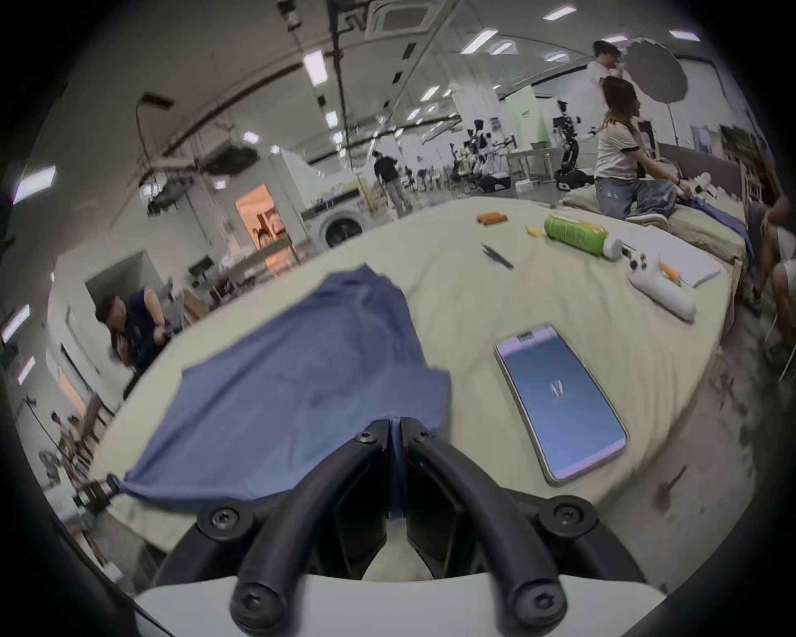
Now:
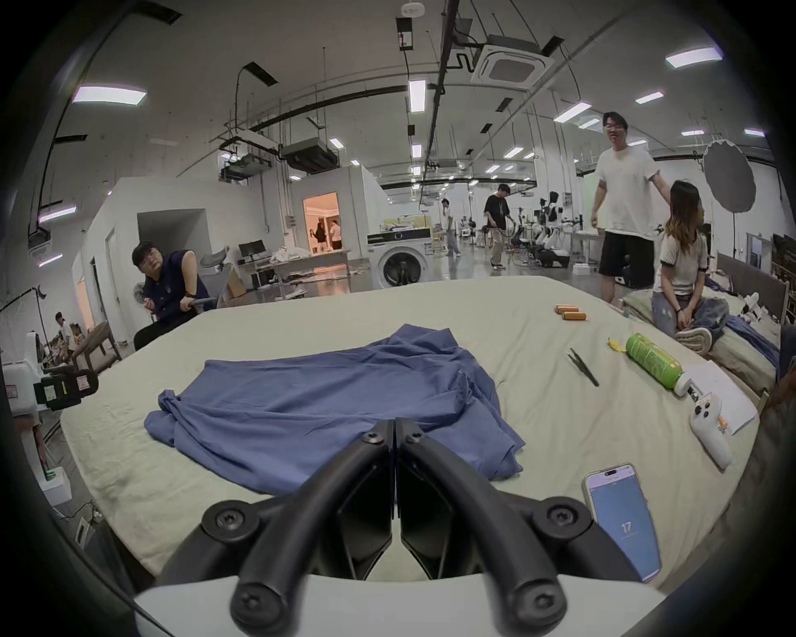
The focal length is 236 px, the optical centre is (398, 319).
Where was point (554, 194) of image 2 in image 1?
[478, 122]
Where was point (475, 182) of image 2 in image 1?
[401, 131]
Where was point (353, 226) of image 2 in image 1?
[291, 210]
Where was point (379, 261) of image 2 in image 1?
[319, 233]
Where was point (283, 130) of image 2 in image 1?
[195, 144]
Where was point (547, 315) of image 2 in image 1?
[470, 227]
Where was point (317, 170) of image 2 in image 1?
[239, 169]
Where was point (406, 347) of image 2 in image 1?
[331, 289]
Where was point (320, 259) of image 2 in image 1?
[265, 252]
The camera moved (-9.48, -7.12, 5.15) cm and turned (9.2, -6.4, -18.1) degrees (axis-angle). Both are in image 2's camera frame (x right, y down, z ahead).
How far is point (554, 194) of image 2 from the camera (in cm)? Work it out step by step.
Match in image 1: (478, 122)
Lens distortion: too large to triangulate
Estimated depth ≈ 363.5 cm
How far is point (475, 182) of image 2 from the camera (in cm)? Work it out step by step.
Match in image 1: (401, 131)
Lens distortion: too large to triangulate
Estimated depth ≈ 693.4 cm
